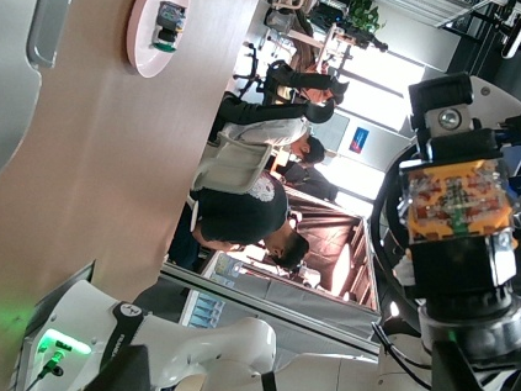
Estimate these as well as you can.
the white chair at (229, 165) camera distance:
2.253 meters
